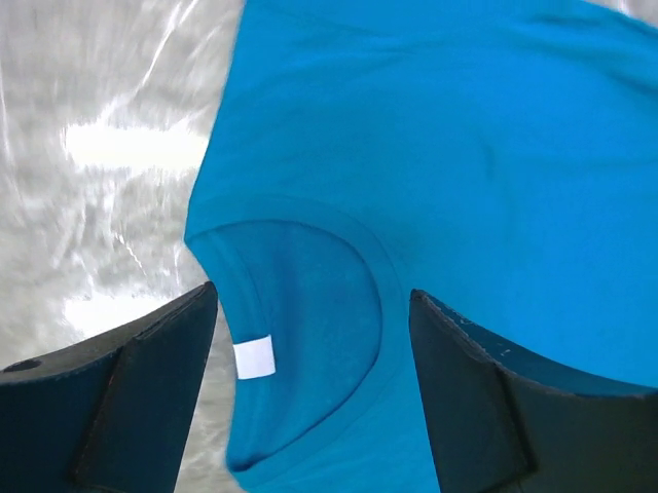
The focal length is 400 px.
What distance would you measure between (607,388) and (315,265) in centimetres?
20.5

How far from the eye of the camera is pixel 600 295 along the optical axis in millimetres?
317

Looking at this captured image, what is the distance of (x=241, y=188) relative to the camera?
0.242 meters

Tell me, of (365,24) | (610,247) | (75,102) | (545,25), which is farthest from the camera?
(610,247)

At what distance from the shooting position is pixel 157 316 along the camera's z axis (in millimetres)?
110

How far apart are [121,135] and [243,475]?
22.4 centimetres

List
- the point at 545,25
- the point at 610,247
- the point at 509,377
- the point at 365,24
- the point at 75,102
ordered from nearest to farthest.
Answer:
the point at 509,377
the point at 75,102
the point at 365,24
the point at 545,25
the point at 610,247

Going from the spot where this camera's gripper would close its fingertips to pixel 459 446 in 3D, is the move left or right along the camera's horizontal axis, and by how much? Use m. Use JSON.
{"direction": "right", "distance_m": 0.037}

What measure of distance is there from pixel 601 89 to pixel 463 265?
16.6 cm

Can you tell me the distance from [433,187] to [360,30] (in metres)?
0.110

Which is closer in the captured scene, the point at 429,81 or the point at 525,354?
the point at 525,354

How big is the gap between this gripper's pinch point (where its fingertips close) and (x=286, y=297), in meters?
0.112

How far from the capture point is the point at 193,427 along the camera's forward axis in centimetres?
25.8

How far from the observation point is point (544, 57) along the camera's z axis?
278 millimetres

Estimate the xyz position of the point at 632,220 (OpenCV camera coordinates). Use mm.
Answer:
(241, -23, 314)

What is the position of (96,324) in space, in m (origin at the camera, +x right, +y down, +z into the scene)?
(-0.137, 0.044, 0.236)

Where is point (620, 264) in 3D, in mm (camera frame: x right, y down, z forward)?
(233, 12, 317)

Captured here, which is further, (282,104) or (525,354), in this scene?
(282,104)

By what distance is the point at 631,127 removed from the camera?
303mm

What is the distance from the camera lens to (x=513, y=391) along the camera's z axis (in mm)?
66

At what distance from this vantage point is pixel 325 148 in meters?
0.252

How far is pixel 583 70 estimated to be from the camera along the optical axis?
0.940 feet

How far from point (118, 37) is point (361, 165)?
156mm

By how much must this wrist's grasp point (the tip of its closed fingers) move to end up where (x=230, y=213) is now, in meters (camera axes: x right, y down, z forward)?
(-0.052, -0.039, 0.093)

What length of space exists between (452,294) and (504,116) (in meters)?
0.129

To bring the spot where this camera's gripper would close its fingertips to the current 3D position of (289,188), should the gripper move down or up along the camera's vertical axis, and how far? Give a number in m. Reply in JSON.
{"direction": "up", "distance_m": 0.055}
